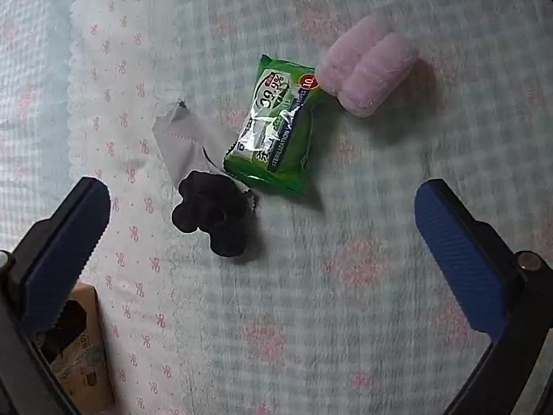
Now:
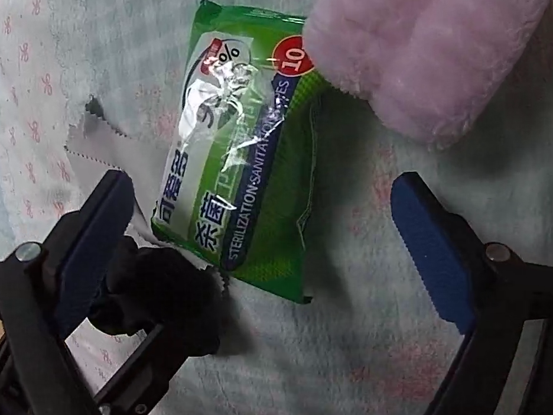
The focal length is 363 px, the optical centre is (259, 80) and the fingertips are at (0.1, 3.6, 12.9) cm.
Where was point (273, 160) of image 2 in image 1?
[294, 126]
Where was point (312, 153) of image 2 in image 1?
[311, 127]
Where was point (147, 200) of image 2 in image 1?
[220, 150]
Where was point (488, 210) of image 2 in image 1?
[392, 160]
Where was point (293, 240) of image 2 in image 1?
[298, 169]
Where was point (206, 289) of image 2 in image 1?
[243, 207]
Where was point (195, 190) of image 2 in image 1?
[257, 137]
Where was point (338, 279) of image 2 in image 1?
[318, 197]
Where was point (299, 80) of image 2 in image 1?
[310, 90]
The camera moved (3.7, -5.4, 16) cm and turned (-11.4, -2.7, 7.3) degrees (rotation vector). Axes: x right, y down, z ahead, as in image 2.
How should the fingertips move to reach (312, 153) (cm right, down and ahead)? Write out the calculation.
In image 1: (311, 127)
Lens distortion: small
With the camera's turn undone = (311, 127) rotated by (11.4, 2.7, -7.3) degrees = (329, 47)
Shift in y = 47 - 153 = -106 px
Pixels from centre = 47 - 80 = -33 px
Depth = (focal length × move down - pixels from centre × move ahead) / shift = (363 × (-5.4) - (-33) × 16) / (-106) = (-1960.2 - (-528)) / (-106) = -1432.2 / (-106) = 13.5 cm
Right of the camera = (x - centre x) × depth / focal length = (312 - 259) × 13.5 / 363 = 2.0 cm
Down from the camera = (y - centre y) × depth / focal length = (153 - 80) × 13.5 / 363 = 2.7 cm
From the fingertips = (right, down, depth) - fingertips = (2.0, 2.7, 13.5) - (0.1, 3.6, 12.9) = (1.9, -0.9, 0.6) cm
Would closing now pinch that exact spot? maybe
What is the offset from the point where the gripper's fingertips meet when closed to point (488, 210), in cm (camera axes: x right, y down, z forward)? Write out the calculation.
In image 1: (392, 160)
Lens distortion: too large to triangulate
Depth by eye ≈ 11.0 cm
Right of the camera ≈ 8.6 cm
Down from the camera ≈ 4.9 cm
From the fingertips = (right, down, depth) - fingertips = (8.6, 4.9, 11.0) - (0.1, 3.6, 12.9) = (8.5, 1.3, -1.9) cm
Would closing now pinch that exact spot? no
